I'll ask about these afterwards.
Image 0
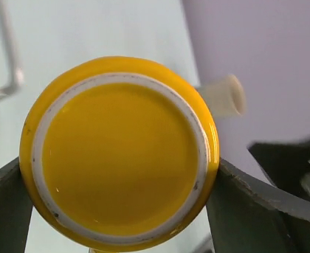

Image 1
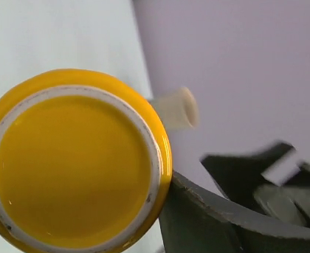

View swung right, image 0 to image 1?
yes
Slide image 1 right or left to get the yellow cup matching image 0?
right
